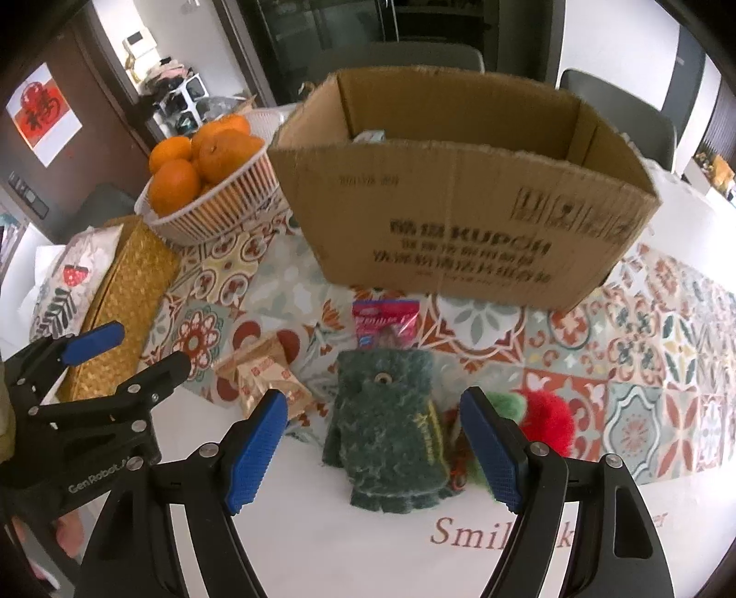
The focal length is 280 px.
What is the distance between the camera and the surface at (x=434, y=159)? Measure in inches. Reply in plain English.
The estimated depth of the surface at (x=434, y=159) from the camera is 4.6 inches.

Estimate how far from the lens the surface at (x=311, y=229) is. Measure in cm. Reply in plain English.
Seen from the camera, the surface at (x=311, y=229) lies at a depth of 18.8 centimeters.

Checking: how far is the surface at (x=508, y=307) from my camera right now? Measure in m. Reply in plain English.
The range from the camera to the surface at (x=508, y=307) is 0.232 meters.

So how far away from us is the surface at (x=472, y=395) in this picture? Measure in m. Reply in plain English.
The estimated depth of the surface at (x=472, y=395) from the camera is 0.101 meters.

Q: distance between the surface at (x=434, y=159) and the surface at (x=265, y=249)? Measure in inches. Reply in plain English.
Measured point to point, the surface at (x=434, y=159) and the surface at (x=265, y=249) are 9.5 inches apart.

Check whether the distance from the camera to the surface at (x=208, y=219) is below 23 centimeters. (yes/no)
No

